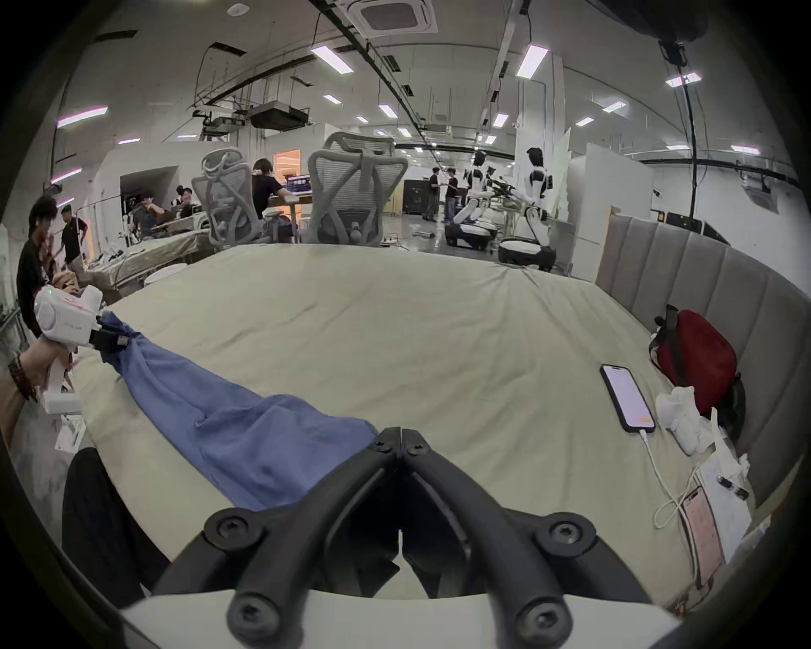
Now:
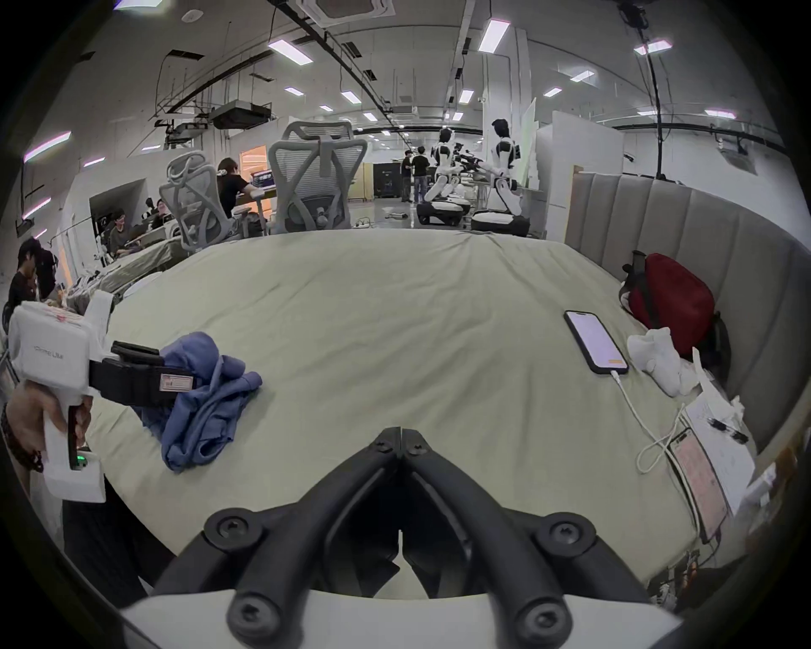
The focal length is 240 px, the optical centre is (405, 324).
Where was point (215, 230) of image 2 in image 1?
[245, 230]
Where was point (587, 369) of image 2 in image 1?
[619, 427]
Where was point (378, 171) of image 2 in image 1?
[408, 187]
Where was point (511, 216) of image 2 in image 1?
[539, 246]
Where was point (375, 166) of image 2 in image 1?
[406, 182]
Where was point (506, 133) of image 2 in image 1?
[540, 162]
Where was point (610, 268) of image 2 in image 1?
[641, 317]
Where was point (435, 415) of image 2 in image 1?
[486, 471]
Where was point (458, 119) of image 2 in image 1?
[491, 142]
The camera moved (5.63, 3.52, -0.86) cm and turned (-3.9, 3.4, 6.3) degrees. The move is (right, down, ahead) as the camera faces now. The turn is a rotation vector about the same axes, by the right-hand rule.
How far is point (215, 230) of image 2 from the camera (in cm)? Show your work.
Same point in image 1: (245, 230)
Lens distortion: too large to triangulate
Depth: about 126.9 cm
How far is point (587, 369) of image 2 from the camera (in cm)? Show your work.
Same point in image 1: (619, 427)
Lens distortion: too large to triangulate
Depth: about 27.9 cm
